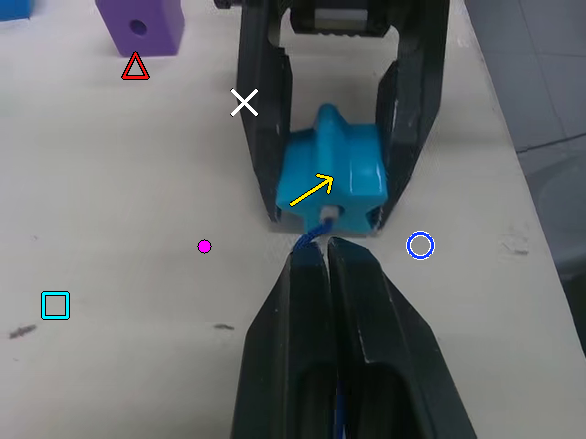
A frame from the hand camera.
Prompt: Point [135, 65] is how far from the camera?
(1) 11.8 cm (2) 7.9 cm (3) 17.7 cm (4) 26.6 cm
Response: 3

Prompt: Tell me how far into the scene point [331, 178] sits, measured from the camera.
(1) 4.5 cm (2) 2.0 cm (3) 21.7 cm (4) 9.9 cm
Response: 4

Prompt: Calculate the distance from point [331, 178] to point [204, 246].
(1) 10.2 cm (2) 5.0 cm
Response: 2

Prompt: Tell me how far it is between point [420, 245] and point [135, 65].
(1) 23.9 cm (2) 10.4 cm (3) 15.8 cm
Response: 3

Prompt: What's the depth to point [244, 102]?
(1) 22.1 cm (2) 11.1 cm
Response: 2

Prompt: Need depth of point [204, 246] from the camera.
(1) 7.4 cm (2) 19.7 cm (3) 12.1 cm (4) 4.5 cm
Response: 3

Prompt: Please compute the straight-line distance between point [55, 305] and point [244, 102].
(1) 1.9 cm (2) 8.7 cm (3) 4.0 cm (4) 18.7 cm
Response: 2

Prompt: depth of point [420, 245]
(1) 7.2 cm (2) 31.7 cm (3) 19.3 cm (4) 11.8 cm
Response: 4

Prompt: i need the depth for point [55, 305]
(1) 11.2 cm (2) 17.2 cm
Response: 1

